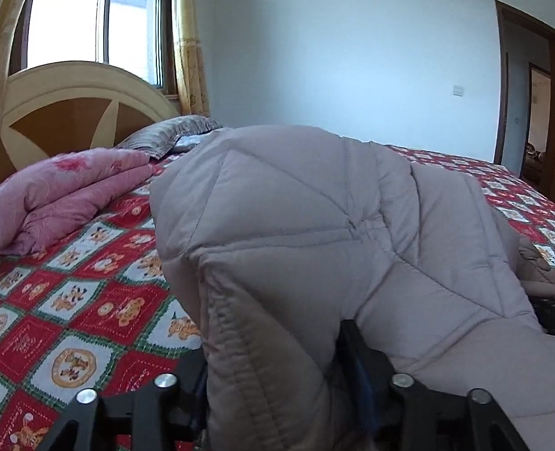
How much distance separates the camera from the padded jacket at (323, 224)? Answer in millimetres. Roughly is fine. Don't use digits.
one hundred fourteen millimetres
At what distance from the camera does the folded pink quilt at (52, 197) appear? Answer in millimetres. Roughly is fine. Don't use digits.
four hundred fifty millimetres
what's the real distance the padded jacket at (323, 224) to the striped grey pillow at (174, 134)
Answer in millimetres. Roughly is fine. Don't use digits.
one thousand two hundred fifty-nine millimetres
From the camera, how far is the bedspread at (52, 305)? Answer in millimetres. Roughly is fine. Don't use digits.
two hundred sixty-one millimetres
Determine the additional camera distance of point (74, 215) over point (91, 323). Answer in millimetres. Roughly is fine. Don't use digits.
two hundred thirty-four millimetres
